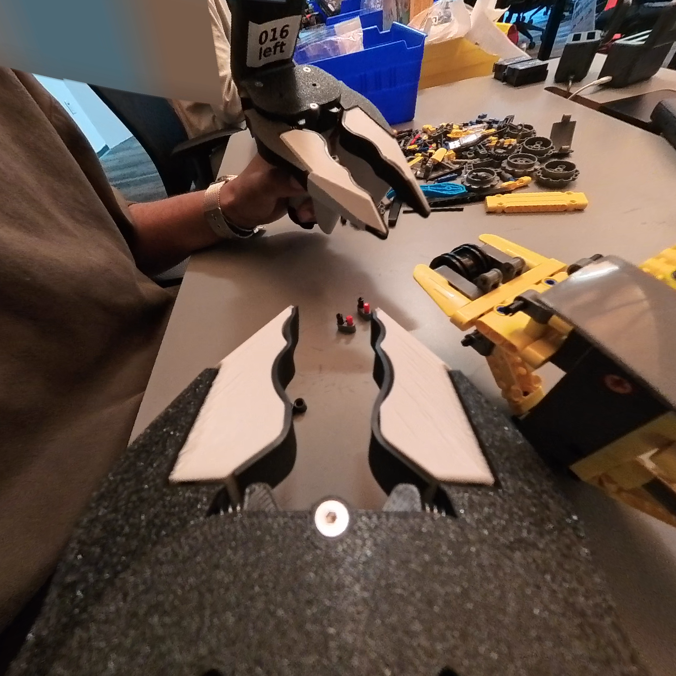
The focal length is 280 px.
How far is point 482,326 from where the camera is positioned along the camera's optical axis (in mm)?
132

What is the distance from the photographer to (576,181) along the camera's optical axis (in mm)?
312

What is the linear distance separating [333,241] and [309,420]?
205 millimetres

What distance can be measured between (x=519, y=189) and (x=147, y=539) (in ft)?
1.362

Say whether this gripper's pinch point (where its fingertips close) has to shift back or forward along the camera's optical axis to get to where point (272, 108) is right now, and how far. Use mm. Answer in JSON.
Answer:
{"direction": "forward", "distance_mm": 48}

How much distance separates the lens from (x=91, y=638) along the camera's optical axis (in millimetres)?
39

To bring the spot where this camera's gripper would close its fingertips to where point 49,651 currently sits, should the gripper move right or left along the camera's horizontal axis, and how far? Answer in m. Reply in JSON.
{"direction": "left", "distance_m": 0.042}

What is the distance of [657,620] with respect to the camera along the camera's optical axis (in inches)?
4.54

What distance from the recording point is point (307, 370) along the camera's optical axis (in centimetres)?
21.6

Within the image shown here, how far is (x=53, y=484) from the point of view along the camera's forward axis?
0.172m

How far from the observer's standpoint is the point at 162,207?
1.122 ft

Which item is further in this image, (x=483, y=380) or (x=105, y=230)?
(x=105, y=230)

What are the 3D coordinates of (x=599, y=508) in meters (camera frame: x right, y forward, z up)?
(0.129, 0.140, -0.084)

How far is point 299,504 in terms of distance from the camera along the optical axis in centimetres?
16.2

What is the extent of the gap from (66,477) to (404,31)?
2.472 feet

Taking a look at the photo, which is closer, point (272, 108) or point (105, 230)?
point (272, 108)

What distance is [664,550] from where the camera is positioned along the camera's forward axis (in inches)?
5.00

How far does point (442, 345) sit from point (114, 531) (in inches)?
7.93

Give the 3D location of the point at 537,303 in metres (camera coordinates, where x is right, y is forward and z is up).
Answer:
(0.079, 0.112, 0.014)

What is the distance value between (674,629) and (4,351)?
36.5 cm

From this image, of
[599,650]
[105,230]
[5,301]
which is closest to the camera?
[599,650]

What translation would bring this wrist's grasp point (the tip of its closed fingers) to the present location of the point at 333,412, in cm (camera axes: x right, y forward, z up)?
(-0.3, 4.0, -6.5)

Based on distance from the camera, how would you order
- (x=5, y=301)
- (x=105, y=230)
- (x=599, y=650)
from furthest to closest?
(x=105, y=230), (x=5, y=301), (x=599, y=650)

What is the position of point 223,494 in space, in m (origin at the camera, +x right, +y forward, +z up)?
(-0.024, 0.061, -0.033)

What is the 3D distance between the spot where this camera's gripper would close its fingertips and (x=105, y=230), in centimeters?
27.1

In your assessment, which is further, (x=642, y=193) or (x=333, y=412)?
(x=642, y=193)

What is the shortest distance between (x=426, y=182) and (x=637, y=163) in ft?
0.734
